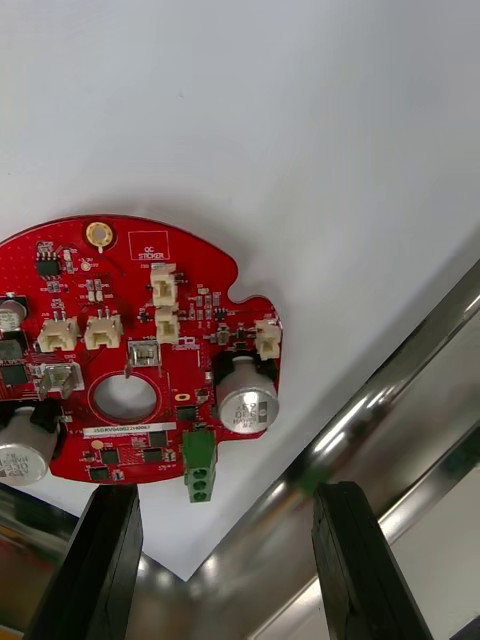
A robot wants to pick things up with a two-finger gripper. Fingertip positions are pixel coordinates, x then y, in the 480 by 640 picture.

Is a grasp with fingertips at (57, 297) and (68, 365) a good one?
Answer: Yes

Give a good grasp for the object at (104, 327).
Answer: [[57, 250], [103, 395]]

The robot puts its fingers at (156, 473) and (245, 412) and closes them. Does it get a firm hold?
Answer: No

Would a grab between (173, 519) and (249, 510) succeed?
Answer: No

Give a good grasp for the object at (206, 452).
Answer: [[147, 454], [246, 460]]

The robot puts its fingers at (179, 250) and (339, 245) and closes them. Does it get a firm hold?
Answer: No

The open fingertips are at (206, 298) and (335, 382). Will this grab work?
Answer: No

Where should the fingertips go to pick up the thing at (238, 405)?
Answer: [[173, 343], [306, 412]]

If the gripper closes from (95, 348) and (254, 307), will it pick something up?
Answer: No

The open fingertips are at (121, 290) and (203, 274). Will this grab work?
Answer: Yes

